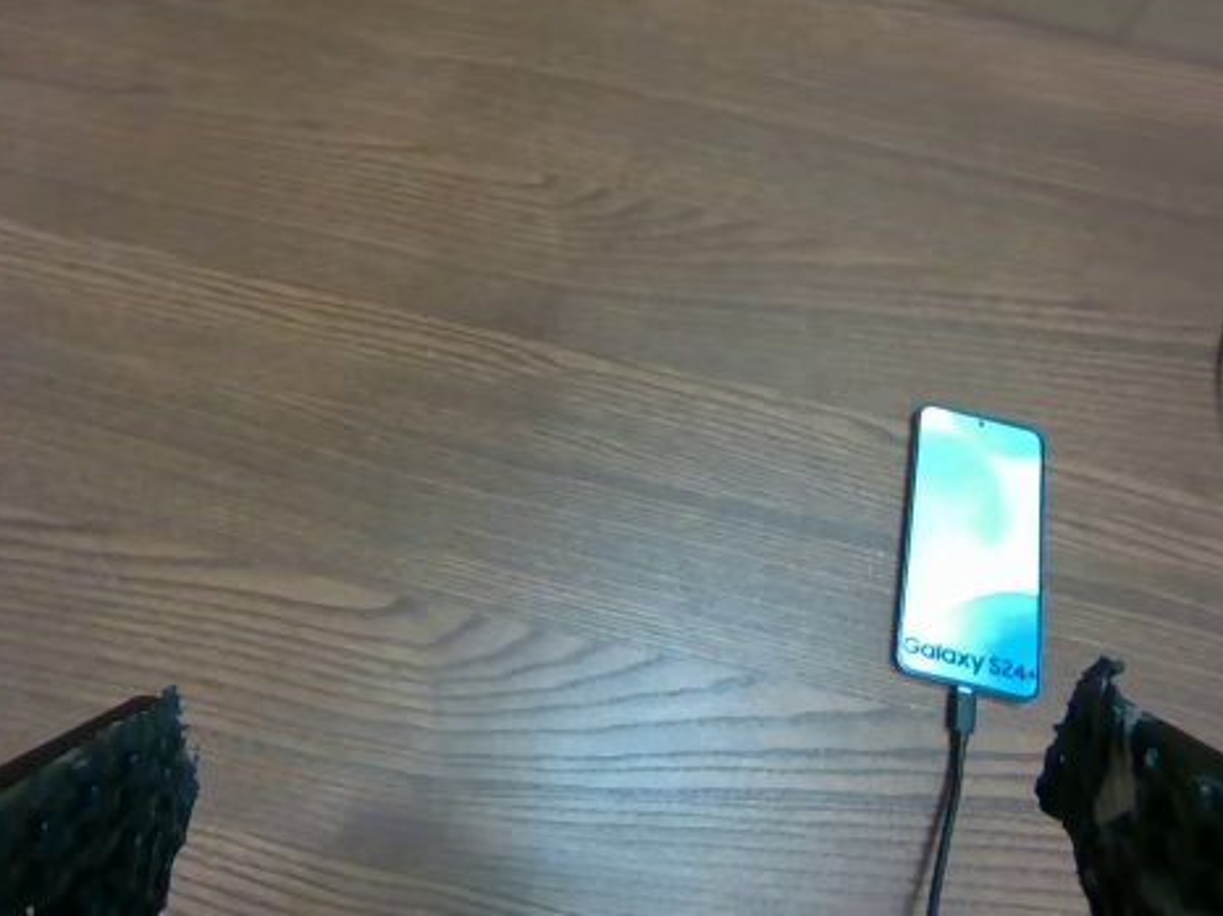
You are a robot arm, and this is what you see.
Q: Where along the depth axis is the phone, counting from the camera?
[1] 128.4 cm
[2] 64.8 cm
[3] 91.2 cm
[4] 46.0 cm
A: 4
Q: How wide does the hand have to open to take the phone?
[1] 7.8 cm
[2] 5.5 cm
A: 1
